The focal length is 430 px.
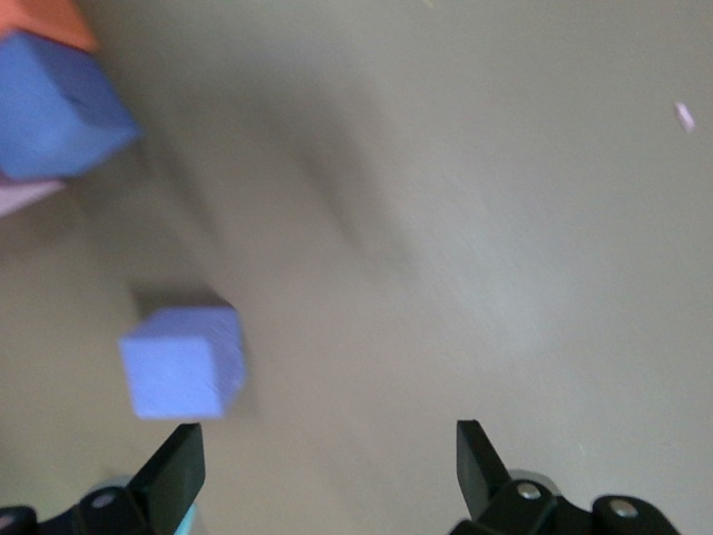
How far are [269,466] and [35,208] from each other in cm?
27.6

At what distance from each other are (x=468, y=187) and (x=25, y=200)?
31.9 cm

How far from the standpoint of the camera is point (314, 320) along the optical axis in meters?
0.332

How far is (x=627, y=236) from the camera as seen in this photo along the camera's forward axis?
304mm

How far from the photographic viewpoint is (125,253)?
326mm

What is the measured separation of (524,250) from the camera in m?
0.310

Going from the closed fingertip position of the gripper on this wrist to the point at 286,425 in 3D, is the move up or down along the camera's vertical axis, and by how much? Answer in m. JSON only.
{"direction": "down", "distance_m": 0.070}

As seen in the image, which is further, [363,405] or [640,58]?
[363,405]

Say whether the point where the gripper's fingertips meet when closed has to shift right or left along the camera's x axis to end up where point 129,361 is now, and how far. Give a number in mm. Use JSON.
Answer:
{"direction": "left", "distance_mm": 140}

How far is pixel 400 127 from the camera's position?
0.964ft

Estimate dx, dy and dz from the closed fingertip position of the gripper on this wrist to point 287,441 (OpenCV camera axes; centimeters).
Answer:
(-4.9, 8.5, 19.7)

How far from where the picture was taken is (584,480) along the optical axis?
355 millimetres

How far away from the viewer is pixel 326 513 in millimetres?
377

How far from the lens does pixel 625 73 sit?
0.913 ft

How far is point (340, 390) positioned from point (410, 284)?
0.104 meters

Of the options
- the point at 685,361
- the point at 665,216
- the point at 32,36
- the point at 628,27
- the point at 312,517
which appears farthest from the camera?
the point at 312,517

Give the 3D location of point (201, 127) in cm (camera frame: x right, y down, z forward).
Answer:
(-11.1, -9.9, 30.1)

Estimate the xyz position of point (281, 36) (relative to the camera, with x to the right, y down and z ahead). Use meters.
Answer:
(-0.051, -0.154, 0.283)

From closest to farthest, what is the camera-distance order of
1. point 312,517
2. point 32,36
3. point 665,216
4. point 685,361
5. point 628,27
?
point 32,36
point 628,27
point 665,216
point 685,361
point 312,517

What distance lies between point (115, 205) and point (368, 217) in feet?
0.616

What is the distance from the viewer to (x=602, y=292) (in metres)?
0.315

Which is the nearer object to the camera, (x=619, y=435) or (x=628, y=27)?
(x=628, y=27)

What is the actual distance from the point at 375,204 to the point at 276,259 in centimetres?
8.4

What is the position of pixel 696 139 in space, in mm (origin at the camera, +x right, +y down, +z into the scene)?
(226, -87, 286)

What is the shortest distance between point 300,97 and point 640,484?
15.98 inches

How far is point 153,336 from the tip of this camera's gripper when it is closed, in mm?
174

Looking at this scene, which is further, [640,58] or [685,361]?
[685,361]
